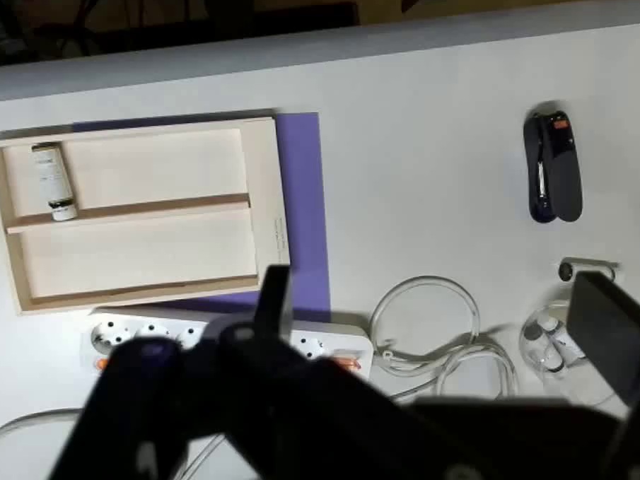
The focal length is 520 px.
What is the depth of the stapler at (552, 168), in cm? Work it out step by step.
Actual size ~ 11.6 cm
Edges: (548, 114), (557, 217)
Size in pixels = sqrt((557 - 548)**2 + (217 - 114)**2) = 103 px
Depth = focal length * actual size / size in pixels = 520 * 11.6 / 103 = 58.6 cm
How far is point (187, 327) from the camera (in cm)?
57.3
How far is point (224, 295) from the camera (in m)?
0.598
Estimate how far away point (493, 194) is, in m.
0.630
